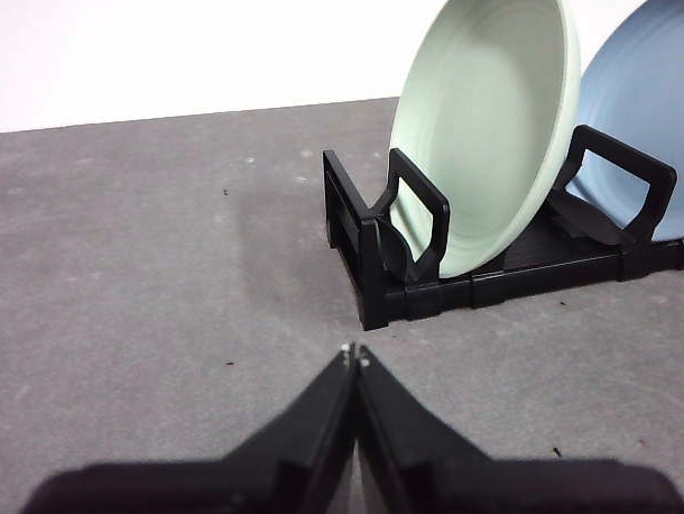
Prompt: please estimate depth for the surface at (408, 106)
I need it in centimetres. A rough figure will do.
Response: I'd say 40 cm.

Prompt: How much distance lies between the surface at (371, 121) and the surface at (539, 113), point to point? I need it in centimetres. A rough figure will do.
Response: That's roughly 40 cm.

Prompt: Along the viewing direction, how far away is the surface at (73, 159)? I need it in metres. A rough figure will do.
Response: That's 0.58 m.

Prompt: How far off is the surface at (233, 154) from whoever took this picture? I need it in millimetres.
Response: It's about 582 mm away.

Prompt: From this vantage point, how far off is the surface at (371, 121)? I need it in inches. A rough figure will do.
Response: Roughly 26 in.

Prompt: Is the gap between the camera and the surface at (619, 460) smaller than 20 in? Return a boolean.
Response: True

